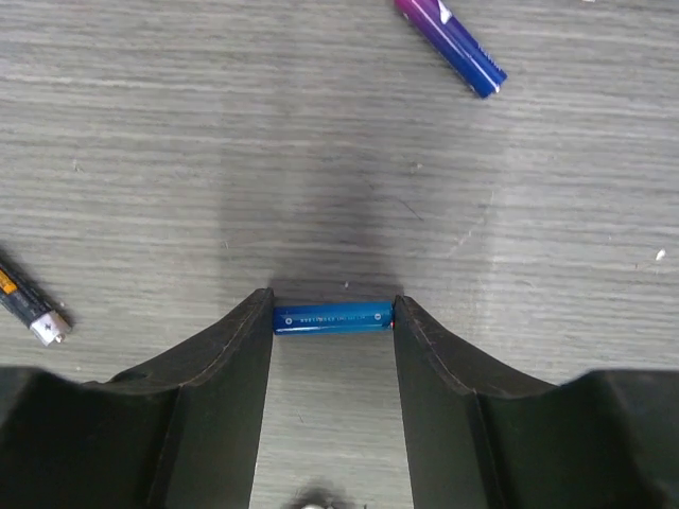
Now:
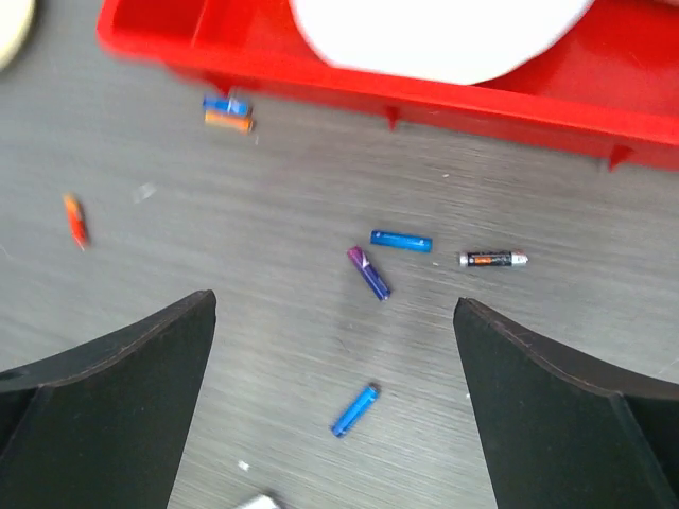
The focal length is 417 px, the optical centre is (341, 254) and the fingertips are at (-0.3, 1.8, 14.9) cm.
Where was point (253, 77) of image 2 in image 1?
out of view
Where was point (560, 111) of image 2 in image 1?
out of view
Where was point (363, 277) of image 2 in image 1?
[437, 48]
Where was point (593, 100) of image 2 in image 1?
out of view
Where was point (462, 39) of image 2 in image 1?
out of view
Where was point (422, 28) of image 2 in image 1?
out of view
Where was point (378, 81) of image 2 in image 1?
out of view
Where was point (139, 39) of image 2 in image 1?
out of view
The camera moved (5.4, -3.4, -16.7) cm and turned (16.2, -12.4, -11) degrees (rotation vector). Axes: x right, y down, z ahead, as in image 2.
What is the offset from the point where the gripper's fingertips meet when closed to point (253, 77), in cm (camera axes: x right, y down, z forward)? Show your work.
Same point in image 1: out of view, so can't triangulate
Depth by eye ≈ 25.9 cm
Right of the camera = (x − centre x) × depth / focal length = (253 − 341) × 25.9 / 417 = -5.5 cm
Down from the camera = (y − centre y) × depth / focal length = (77 − 254) × 25.9 / 417 = -11.0 cm
Offset = (right, down, depth) − fingertips = (-5.5, -11.0, 25.9) − (-0.3, 1.8, 14.9) = (-5.2, -12.8, 11.0) cm
If I closed now, would that point be between the fingertips? no
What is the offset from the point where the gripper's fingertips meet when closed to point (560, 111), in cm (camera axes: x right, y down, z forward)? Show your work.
Same point in image 1: out of view, so can't triangulate
Depth by eye ≈ 20.3 cm
Right of the camera = (x − centre x) × depth / focal length = (560 − 341) × 20.3 / 417 = 10.7 cm
Down from the camera = (y − centre y) × depth / focal length = (111 − 254) × 20.3 / 417 = -7.0 cm
Offset = (right, down, depth) − fingertips = (10.7, -7.0, 20.3) − (-0.3, 1.8, 14.9) = (11.0, -8.8, 5.4) cm
If I closed now, would that point be between the fingertips? no
